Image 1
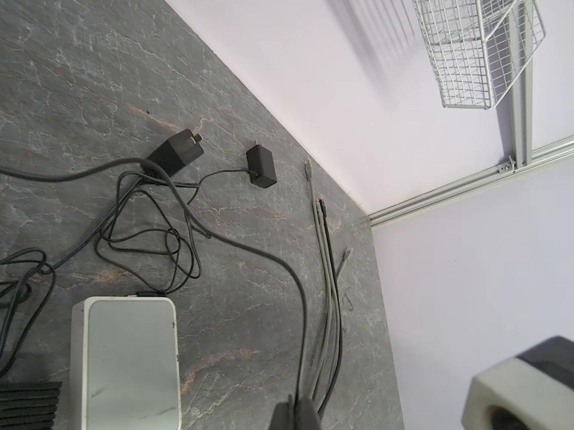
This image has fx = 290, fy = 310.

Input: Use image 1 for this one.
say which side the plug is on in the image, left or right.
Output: Left
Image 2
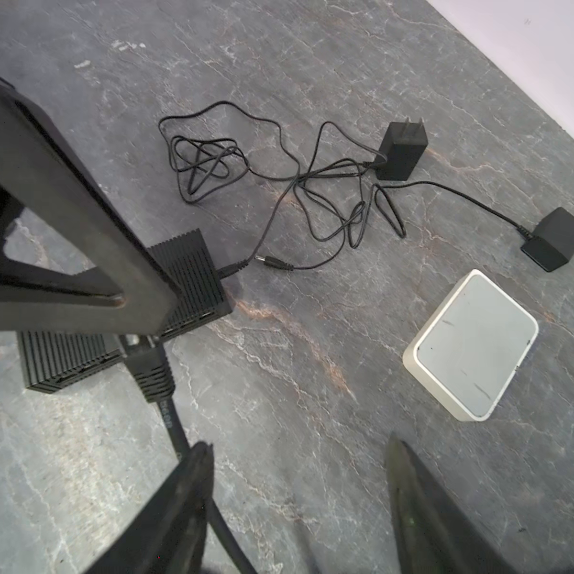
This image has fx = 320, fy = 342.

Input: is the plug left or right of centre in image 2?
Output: Right
